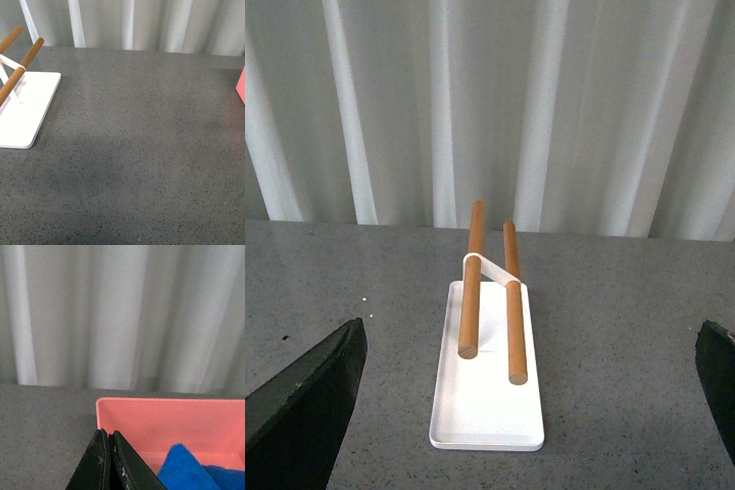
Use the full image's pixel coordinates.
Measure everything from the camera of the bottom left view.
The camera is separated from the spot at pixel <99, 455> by 0.08m.
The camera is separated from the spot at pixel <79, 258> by 0.52m.
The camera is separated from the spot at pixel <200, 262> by 0.51m.
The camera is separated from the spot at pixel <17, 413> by 0.54m.
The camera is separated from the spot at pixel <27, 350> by 0.58m.
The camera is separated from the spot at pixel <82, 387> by 0.66m.
